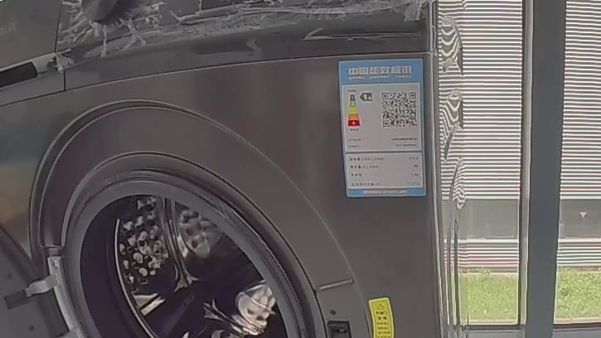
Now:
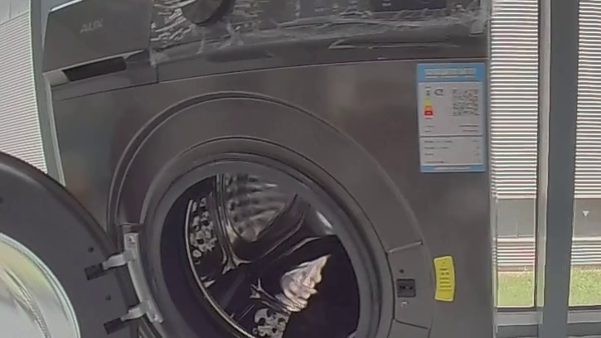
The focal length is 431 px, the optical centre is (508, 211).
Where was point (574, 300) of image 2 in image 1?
[561, 313]
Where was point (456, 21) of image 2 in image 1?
[385, 5]
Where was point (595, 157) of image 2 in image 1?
[589, 162]
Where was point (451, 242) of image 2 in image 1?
[388, 280]
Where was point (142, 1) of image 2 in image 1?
out of view
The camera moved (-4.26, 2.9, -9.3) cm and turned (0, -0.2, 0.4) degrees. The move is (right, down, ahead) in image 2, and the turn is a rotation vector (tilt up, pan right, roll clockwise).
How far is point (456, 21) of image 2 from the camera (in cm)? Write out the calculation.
Match in image 1: (385, 5)
Lens distortion: too large to triangulate
Estimated depth ≈ 39.2 cm
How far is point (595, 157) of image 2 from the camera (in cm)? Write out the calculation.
Match in image 1: (589, 162)
Lens distortion: small
Without the rotation = (589, 162) rotated by (0, 0.2, -0.4) degrees = (590, 161)
Shift in x = 590 − 595 = -5 px, too small to triangulate
Estimated depth ≈ 113.3 cm
